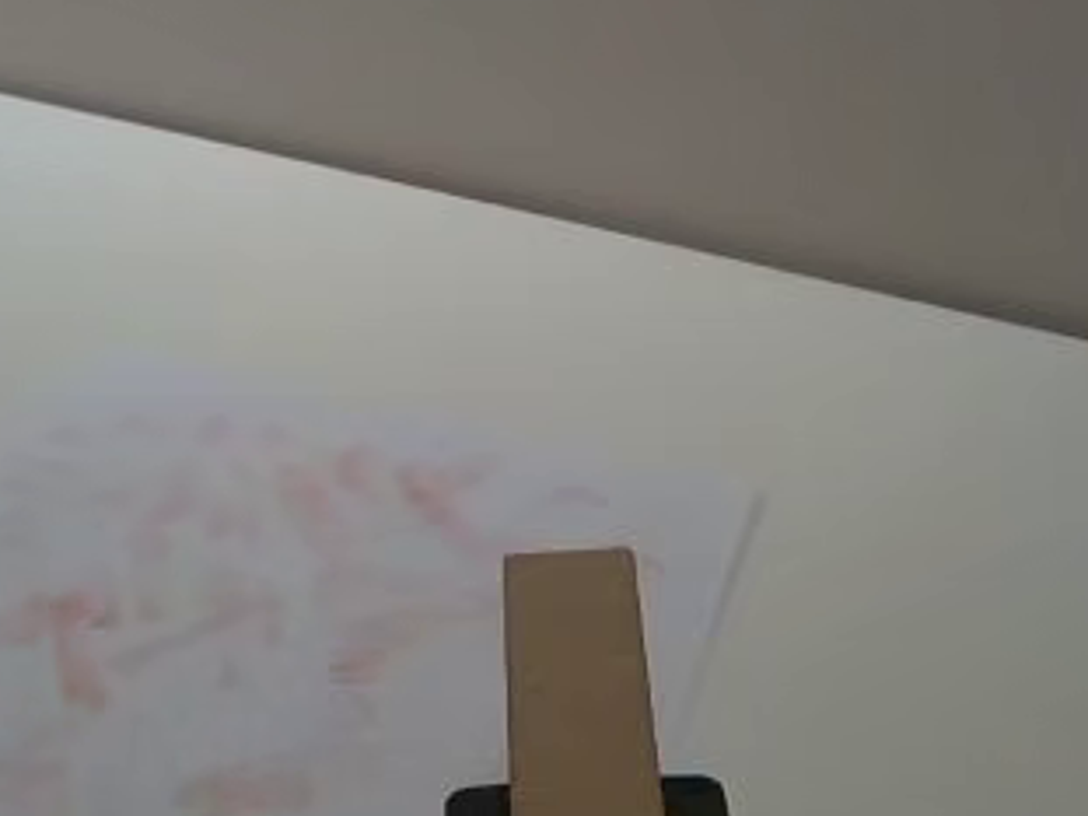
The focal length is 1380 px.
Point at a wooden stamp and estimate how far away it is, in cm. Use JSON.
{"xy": [578, 698], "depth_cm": 16.9}
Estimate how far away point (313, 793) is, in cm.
28.7
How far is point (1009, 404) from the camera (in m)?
0.44
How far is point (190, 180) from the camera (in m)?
0.55
